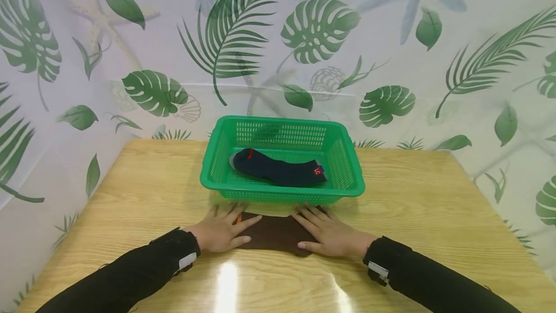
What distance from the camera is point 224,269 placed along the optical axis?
447 millimetres

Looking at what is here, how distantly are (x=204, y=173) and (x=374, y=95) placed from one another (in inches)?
18.40

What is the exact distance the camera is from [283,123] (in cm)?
65.8

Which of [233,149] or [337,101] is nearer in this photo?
[337,101]

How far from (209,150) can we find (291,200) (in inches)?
9.33

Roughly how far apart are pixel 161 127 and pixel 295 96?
39.4 centimetres

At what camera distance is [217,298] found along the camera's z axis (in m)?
0.404

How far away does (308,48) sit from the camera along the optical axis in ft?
1.624

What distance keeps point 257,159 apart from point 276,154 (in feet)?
0.235

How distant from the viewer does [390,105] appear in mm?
624

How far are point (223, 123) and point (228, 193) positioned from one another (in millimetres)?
208

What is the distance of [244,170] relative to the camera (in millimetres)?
610

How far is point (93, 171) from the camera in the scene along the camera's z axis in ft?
1.739

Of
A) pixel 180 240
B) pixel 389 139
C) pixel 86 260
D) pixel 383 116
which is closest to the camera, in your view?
pixel 180 240

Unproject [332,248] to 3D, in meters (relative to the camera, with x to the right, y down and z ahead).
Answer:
(0.105, 0.195, 0.449)

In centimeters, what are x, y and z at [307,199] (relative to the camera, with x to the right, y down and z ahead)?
(7.0, 11.3, 55.1)

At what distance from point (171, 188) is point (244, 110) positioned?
0.963 feet

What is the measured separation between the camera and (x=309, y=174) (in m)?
0.617

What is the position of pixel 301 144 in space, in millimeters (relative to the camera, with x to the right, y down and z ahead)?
(70, -41, 697)

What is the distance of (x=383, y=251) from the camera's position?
389mm

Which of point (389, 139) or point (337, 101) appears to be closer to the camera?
point (337, 101)

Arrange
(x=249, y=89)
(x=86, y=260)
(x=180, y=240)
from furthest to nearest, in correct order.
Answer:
(x=249, y=89)
(x=86, y=260)
(x=180, y=240)

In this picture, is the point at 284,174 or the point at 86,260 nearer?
the point at 86,260
